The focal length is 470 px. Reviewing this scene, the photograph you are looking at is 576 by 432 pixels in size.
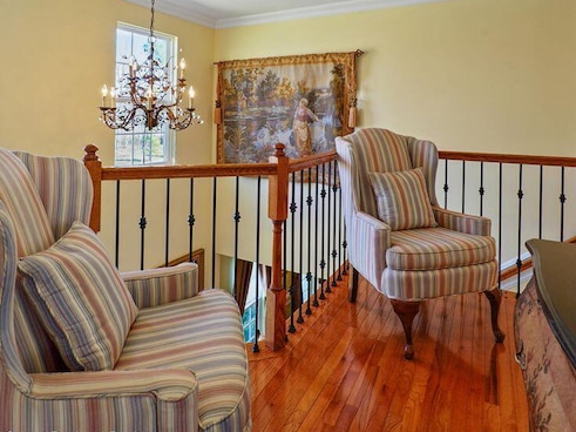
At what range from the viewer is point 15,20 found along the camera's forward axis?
3.65 meters

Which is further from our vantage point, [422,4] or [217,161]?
[217,161]

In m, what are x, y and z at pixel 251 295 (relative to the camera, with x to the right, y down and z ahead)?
(-0.60, 1.30, 7.65)

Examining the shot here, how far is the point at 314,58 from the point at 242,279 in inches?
132

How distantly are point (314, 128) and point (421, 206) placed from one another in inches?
96.2

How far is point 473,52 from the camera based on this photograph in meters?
4.28

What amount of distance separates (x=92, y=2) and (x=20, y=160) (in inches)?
137

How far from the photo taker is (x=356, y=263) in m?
2.83

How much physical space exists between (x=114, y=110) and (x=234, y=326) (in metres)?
2.22

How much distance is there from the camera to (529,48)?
407 cm

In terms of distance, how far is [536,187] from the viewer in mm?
4152

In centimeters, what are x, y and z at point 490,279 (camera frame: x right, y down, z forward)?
(109, 34, 257)

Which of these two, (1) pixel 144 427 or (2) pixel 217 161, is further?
(2) pixel 217 161

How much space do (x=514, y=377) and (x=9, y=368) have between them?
2.08 m

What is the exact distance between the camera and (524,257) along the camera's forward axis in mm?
4077

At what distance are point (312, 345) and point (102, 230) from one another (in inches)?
114

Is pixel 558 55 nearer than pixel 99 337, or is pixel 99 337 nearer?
pixel 99 337

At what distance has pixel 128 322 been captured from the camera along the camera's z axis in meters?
1.38

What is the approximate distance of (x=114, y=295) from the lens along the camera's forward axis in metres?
1.31

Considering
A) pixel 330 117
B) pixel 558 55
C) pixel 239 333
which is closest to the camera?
pixel 239 333

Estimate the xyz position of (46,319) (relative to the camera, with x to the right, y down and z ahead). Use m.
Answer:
(-0.58, 0.25, 1.09)

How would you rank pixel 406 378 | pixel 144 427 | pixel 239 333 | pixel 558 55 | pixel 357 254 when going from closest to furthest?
pixel 144 427
pixel 239 333
pixel 406 378
pixel 357 254
pixel 558 55

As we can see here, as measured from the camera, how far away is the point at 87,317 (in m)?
1.14
